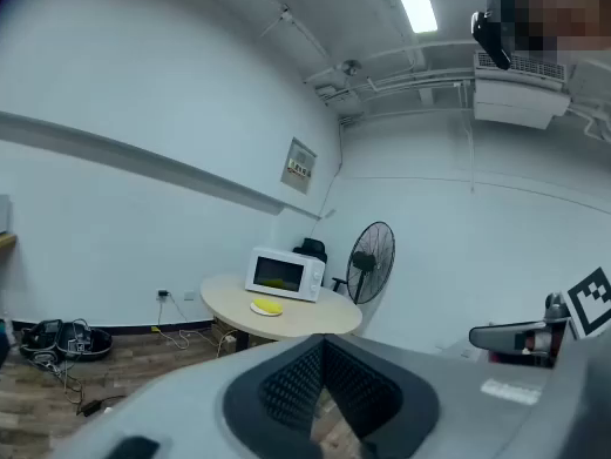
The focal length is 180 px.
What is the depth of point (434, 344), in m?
1.546
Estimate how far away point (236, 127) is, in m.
1.301
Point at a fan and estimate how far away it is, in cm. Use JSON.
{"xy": [371, 257], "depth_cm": 159.9}
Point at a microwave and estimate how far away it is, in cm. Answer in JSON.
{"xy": [275, 271], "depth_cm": 100.2}
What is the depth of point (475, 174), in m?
1.472
